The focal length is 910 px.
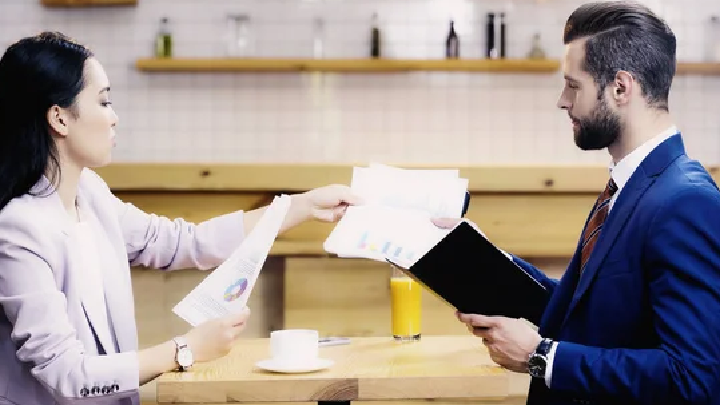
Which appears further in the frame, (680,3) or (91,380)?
(680,3)

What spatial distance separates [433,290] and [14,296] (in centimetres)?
75

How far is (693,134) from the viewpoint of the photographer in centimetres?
504

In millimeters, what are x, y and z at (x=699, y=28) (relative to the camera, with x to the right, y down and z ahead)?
(1879, -962, 5029)

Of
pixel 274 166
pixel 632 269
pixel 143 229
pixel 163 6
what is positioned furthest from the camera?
pixel 163 6

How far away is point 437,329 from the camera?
10.1 ft

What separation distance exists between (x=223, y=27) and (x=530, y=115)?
5.77ft

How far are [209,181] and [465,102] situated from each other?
7.44 feet

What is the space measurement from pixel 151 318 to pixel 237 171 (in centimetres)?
59

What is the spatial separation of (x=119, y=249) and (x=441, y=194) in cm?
69

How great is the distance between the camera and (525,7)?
499 centimetres

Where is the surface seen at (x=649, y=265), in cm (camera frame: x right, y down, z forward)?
(47, 10, 146)

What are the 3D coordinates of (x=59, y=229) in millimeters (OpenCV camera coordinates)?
(-565, 50, 1708)

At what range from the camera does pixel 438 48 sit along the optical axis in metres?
4.99

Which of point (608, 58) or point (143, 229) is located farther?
point (143, 229)

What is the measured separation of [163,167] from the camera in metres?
3.06

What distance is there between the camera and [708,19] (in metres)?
5.03

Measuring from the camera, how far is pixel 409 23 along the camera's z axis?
4.99 m

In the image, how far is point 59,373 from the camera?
1586mm

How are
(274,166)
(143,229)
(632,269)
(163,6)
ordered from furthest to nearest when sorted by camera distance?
(163,6) > (274,166) > (143,229) > (632,269)

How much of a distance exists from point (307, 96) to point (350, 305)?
2157mm

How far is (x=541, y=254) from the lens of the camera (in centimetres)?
309

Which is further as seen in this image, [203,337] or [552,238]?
[552,238]
